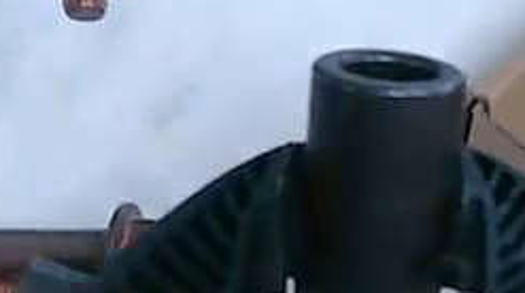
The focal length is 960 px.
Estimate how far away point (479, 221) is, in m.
0.122
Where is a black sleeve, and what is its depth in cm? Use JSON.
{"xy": [381, 111], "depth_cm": 12.0}
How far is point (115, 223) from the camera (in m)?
0.209
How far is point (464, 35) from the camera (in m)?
0.257
